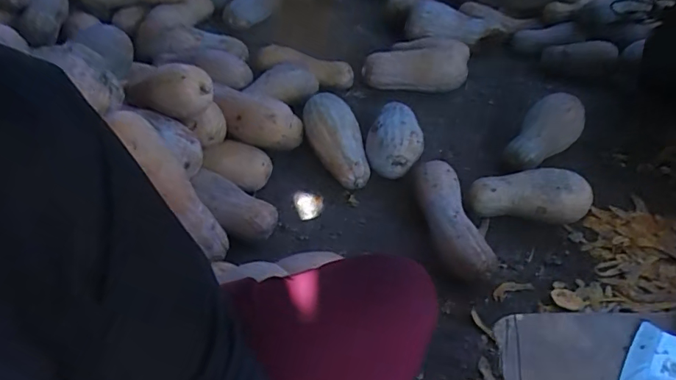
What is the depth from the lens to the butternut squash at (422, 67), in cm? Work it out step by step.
Edges: (363, 63), (468, 70)
Real span parallel to the image plane ≈ 35.7 cm
Apparent span = √((468 − 363)² + (70 − 63)²) = 105 px
Focal length ≈ 480 px
Distance = focal length × real span / apparent span = 480 × 35.7 / 105 = 163.2 cm
